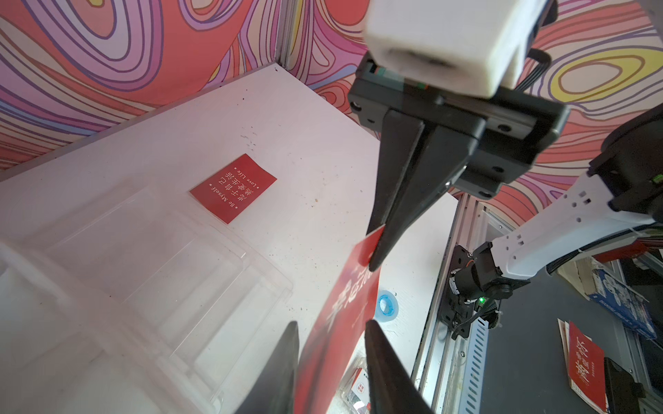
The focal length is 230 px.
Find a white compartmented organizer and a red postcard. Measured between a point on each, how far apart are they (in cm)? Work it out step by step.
White compartmented organizer: pixel (139, 296), depth ~ 33.8 cm
Red postcard: pixel (226, 193), depth ~ 46.6 cm
Gap in the image plane ~ 16.2 cm
Depth gap = 46.6 - 33.8 = 12.8 cm
Distance = sqrt(gap in the image plane**2 + depth gap**2) = sqrt(16.2**2 + 12.8**2) = 20.6 cm
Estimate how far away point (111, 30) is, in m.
0.40
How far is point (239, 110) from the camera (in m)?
0.59
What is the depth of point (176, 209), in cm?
41.7
